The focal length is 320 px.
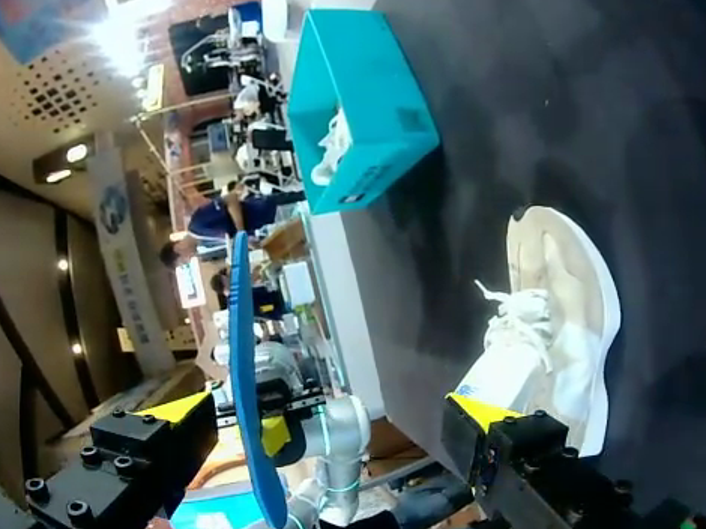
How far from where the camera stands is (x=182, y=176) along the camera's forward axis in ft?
19.02

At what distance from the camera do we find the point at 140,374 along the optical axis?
20.357 ft

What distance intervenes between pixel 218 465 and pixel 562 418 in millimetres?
4946

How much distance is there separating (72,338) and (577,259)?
737.9cm

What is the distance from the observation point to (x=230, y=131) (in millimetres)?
5311

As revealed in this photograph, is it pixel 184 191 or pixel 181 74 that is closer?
pixel 181 74

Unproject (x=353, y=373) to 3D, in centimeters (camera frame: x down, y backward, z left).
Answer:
(50.4, -140.7, -0.8)

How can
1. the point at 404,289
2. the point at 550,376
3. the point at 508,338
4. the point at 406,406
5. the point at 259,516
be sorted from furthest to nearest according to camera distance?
the point at 259,516 > the point at 406,406 > the point at 404,289 > the point at 508,338 > the point at 550,376

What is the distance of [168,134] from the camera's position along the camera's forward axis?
17.199 ft

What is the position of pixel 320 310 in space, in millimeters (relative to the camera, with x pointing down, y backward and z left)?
(215, -1466, 151)

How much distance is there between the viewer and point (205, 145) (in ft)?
18.74

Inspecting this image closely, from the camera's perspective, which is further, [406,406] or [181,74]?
[181,74]

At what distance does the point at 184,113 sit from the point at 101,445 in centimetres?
672.5

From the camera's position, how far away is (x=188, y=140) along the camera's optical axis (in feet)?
18.16

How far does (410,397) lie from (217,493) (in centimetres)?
117.3

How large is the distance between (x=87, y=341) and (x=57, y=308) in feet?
3.67

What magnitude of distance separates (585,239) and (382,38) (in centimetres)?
44.3

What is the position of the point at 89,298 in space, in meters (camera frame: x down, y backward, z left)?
(0.653, -5.174, 5.807)

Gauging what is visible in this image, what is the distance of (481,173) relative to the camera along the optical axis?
37.7cm

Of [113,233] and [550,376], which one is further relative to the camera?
[113,233]

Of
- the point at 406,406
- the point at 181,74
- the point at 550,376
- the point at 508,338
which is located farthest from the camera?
the point at 181,74

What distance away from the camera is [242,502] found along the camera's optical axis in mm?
1118

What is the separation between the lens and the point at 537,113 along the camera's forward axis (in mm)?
265
